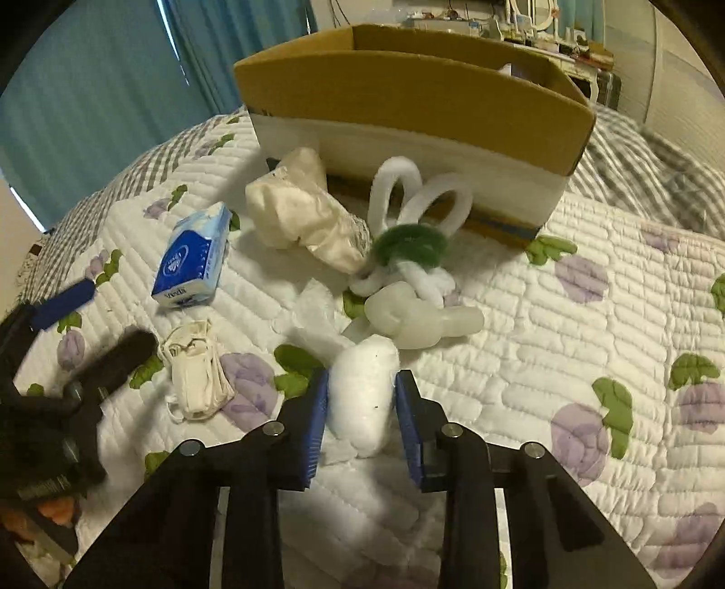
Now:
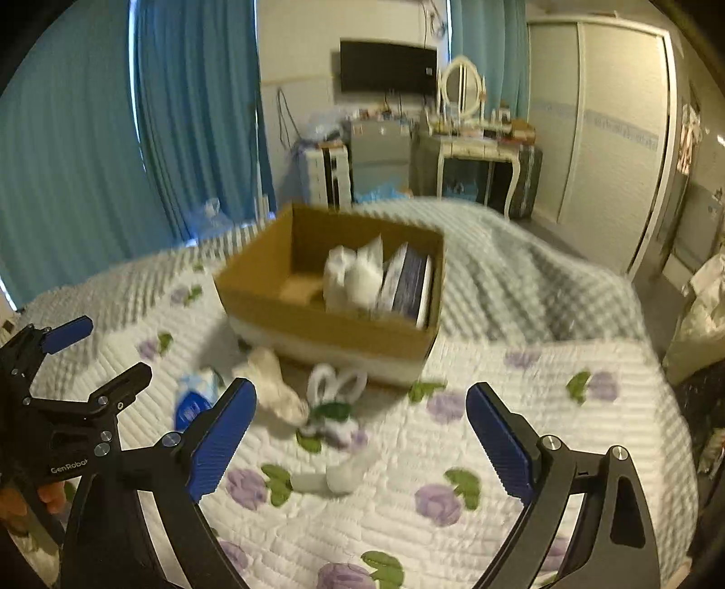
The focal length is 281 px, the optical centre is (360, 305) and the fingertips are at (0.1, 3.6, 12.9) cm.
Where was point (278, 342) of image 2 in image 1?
[326, 143]
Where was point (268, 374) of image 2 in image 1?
[303, 179]
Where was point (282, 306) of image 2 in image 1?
[335, 60]
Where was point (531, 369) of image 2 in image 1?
[672, 255]
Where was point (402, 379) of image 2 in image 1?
[525, 216]
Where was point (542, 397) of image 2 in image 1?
[687, 295]
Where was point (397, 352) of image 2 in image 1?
[527, 152]
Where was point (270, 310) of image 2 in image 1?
[316, 74]
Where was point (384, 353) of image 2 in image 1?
[505, 151]
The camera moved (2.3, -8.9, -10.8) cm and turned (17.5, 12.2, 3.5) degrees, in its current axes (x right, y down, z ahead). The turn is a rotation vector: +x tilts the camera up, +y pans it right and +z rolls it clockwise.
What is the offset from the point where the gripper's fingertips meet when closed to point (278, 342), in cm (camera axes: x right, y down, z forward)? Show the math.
Match in image 1: (326, 143)
Lens distortion: too large to triangulate
Estimated depth ≈ 27.5 cm
Right of the camera ≈ -8.4 cm
Down from the camera ≈ 3.8 cm
From the fingertips = (right, down, depth) - fingertips = (-8.4, 3.8, 27.5) - (0.1, 3.6, 12.9) = (-8.5, 0.2, 14.6) cm
Between the fingers? no
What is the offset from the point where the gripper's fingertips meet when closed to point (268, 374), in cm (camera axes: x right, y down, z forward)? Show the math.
Match in image 1: (303, 179)
Lens distortion: too large to triangulate
Estimated depth ≈ 25.3 cm
Right of the camera ≈ -8.8 cm
Down from the camera ≈ 6.7 cm
From the fingertips = (right, down, depth) - fingertips = (-8.8, 6.7, 25.3) - (0.1, 3.6, 12.9) = (-8.9, 3.1, 12.4) cm
Between the fingers? no
